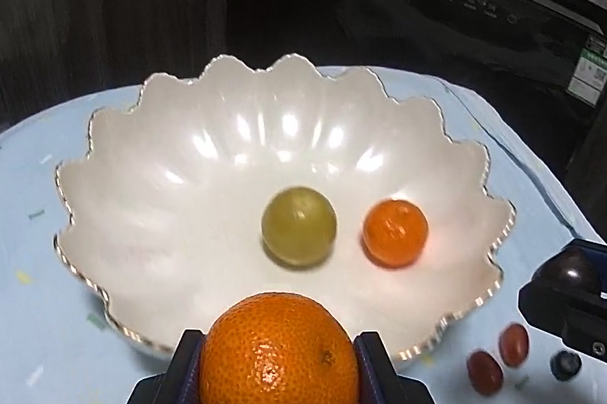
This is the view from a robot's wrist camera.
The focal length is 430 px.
> How broad is the green fruit, in m?
0.046 m
> distance camera the white bowl
Give it in m.
0.315 m
